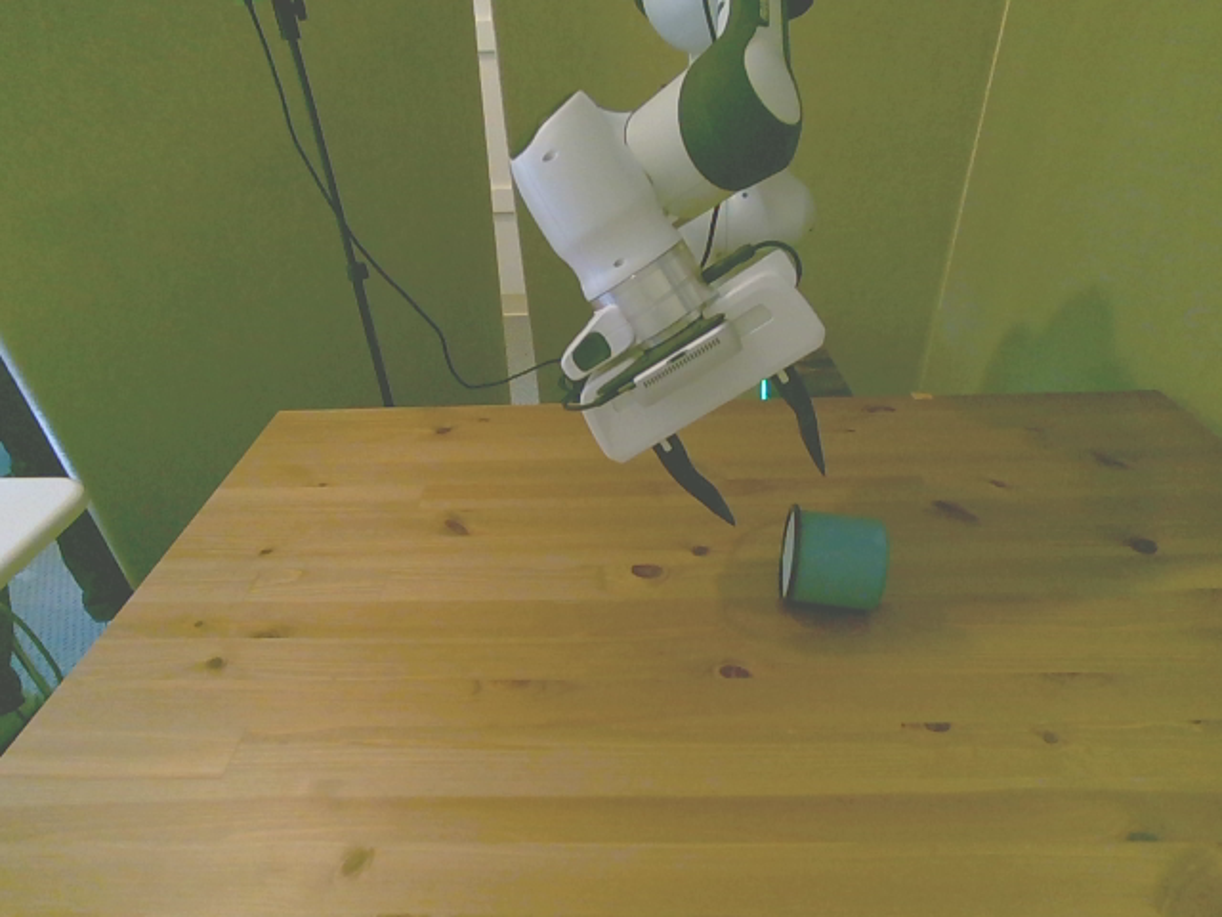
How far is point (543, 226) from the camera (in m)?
0.56
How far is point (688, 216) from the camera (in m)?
0.60
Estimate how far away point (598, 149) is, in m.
0.52
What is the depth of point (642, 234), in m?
0.54
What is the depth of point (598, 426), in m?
0.61
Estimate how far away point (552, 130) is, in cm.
51.9
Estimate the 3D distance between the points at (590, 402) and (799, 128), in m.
0.25
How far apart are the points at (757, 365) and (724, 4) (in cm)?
27.7
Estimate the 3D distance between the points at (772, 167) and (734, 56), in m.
0.08
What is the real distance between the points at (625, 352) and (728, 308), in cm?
8.5
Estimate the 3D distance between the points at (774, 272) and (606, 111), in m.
0.18
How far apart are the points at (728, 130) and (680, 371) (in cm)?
17.5
